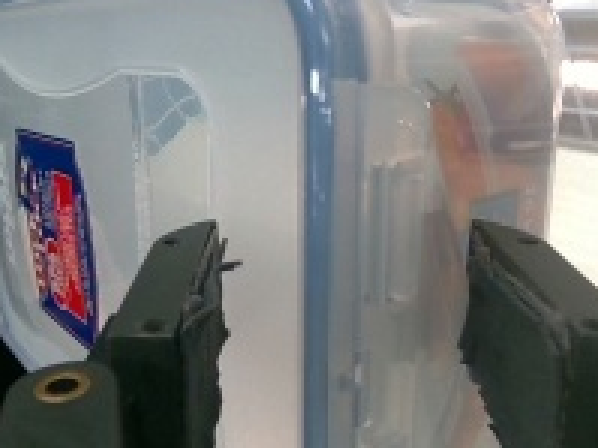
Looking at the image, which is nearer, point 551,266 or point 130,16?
point 551,266

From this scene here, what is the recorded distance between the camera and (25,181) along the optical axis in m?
0.227

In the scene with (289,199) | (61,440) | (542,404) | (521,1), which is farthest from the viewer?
(521,1)

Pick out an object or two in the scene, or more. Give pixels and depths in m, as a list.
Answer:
- container [283, 178]: 0.102 m

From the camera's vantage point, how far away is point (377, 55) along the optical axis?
89 mm

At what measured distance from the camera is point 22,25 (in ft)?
0.682

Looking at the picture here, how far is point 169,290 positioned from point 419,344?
0.170 feet

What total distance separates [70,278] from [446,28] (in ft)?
0.500

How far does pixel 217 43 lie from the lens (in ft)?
0.376

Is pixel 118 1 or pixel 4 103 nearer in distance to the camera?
pixel 118 1

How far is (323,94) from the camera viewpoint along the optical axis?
0.088 meters

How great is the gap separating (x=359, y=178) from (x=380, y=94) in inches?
0.47

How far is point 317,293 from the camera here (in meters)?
0.095

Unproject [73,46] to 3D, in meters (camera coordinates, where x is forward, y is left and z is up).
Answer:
(0.183, 0.063, 0.050)

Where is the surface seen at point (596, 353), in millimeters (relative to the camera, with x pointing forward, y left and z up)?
(73, -33, -15)

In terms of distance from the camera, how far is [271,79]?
0.099 m

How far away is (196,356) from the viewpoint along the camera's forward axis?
0.258 ft

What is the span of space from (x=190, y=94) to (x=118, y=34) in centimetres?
4.2
